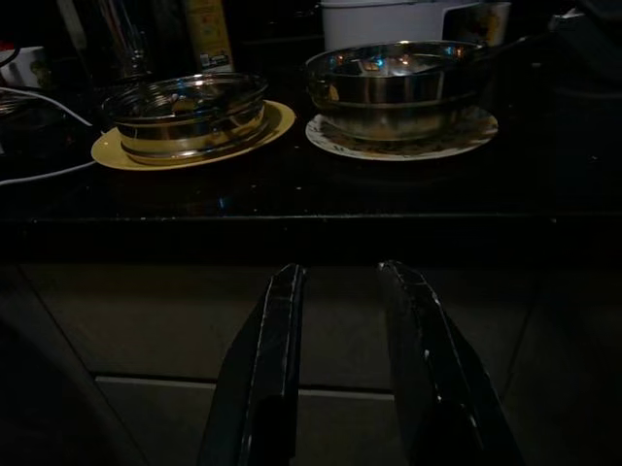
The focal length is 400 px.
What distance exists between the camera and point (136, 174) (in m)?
0.379

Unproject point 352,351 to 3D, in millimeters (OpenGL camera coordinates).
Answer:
(41, -124, -392)

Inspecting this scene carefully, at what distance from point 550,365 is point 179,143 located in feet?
1.340

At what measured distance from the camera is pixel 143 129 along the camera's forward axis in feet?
1.219

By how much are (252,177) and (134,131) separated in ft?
0.413

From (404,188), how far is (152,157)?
9.52 inches

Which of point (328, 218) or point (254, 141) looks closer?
point (328, 218)

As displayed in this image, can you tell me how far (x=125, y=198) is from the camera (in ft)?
1.120

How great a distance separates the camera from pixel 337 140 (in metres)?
0.398

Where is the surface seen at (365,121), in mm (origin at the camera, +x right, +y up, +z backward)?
(48, 94, -350)

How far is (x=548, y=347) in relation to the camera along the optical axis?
13.91 inches

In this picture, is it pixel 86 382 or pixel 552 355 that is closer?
pixel 552 355

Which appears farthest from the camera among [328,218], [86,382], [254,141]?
[86,382]

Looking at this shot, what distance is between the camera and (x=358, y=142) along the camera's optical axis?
39.3 centimetres

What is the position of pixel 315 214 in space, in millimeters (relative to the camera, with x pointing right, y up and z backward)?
(3, 10, -295)

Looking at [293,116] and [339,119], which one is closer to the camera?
[339,119]

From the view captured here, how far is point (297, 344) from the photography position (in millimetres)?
77

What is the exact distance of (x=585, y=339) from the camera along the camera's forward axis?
13.48 inches

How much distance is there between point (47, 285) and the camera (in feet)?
1.313

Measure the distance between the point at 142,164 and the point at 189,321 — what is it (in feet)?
0.538

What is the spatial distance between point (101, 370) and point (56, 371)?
6.1 centimetres

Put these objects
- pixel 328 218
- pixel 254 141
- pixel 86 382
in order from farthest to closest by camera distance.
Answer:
pixel 86 382, pixel 254 141, pixel 328 218

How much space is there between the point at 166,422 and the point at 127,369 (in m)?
0.105
